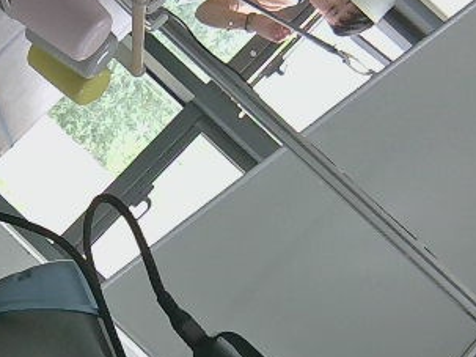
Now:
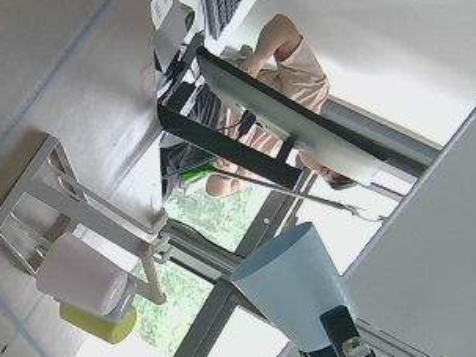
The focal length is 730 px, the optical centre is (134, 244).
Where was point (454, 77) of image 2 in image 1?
out of view
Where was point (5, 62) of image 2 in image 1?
out of view
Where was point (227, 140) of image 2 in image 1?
out of view
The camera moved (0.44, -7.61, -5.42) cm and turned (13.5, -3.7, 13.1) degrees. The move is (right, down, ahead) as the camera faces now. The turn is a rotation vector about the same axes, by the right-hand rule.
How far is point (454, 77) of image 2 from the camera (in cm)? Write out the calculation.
In image 1: out of view, so can't triangulate
Depth by eye ≈ 261.4 cm
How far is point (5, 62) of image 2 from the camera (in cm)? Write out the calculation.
In image 1: out of view, so can't triangulate
Depth by eye ≈ 67.9 cm
